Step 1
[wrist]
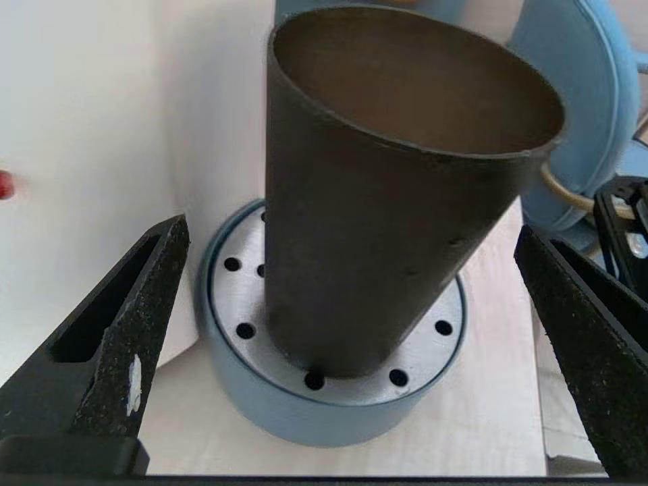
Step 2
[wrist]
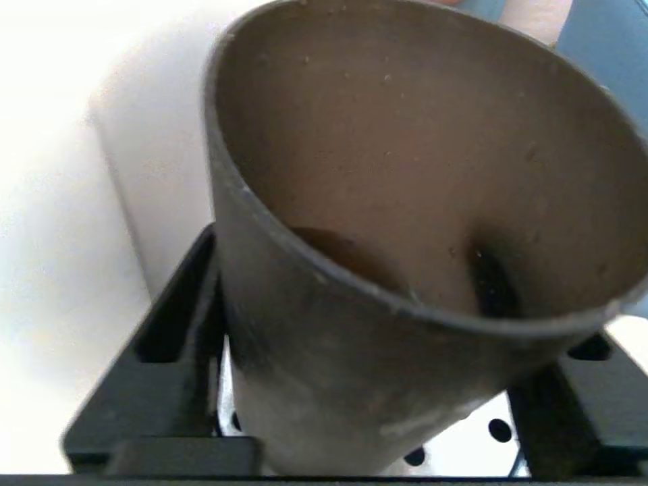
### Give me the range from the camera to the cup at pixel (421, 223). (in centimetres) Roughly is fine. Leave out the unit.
17

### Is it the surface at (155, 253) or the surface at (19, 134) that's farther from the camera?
surface at (155, 253)

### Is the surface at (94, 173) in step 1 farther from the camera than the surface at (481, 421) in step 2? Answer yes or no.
No.

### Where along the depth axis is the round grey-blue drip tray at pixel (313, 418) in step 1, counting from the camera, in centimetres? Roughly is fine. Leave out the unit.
18

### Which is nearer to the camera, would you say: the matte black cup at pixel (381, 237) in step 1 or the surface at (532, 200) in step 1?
matte black cup at pixel (381, 237) in step 1

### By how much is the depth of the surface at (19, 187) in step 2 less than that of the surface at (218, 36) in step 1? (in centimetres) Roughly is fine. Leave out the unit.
7

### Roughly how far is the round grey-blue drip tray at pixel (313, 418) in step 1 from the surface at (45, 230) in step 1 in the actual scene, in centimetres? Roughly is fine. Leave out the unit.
12

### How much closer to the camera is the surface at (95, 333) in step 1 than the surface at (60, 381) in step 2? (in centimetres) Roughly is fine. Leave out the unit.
2

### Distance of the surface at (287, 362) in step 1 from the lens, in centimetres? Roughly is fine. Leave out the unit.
17

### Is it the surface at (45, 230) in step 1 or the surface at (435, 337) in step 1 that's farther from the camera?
surface at (435, 337) in step 1

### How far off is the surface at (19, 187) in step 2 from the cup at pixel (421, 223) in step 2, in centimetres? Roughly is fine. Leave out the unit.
13

